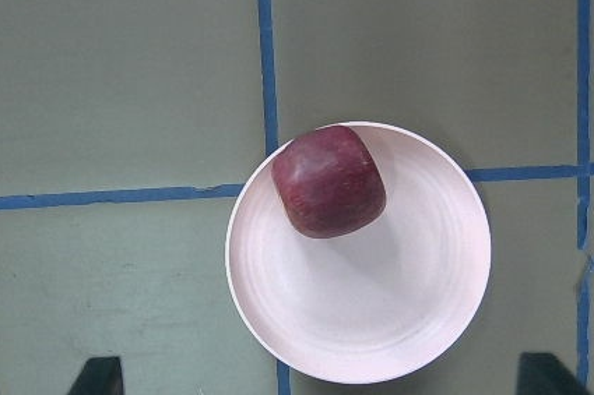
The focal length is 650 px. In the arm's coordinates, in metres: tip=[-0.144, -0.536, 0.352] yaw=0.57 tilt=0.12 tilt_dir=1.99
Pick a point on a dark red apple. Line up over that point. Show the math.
Dark red apple: pixel (326, 177)
Spot straight below the gripper: (288, 227)
Gap right in the picture ~ 0.023 m
Gap up in the picture ~ 0.040 m
Picture right, in the arm's axes = (cos(yaw), sin(yaw)) = (cos(0.57), sin(0.57)) = (0.842, 0.540)
Picture up, in the arm's axes = (-sin(yaw), cos(yaw)) = (-0.540, 0.842)
Move = gap right * picture right + gap up * picture up = 0.023 * (0.842, 0.540) + 0.040 * (-0.540, 0.842) = (-0.002, 0.046) m
Goal = tip + move = (-0.144, -0.536) + (-0.002, 0.046) = (-0.146, -0.490) m
Length of the move = sqrt((-0.002)**2 + 0.046**2) = 0.046 m
Lined up before the move (within 0.02 m)? 0.046 >= 0.02, so no
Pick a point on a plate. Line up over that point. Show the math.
Plate: pixel (358, 307)
Spot straight below the gripper: (288, 227)
Gap right in the picture ~ 0.054 m
Gap up in the picture ~ -0.066 m
Picture right, in the arm's axes = (cos(yaw), sin(yaw)) = (cos(0.57), sin(0.57)) = (0.842, 0.540)
Picture up, in the arm's axes = (-sin(yaw), cos(yaw)) = (-0.540, 0.842)
Move = gap right * picture right + gap up * picture up = 0.054 * (0.842, 0.540) + (-0.066) * (-0.540, 0.842) = (0.081, -0.026) m
Goal = tip + move = (-0.144, -0.536) + (0.081, -0.026) = (-0.063, -0.562) m
Length of the move = sqrt(0.081**2 + (-0.026)**2) = 0.085 m
Lined up before the move (within 0.02 m)? 0.085 >= 0.02, so no
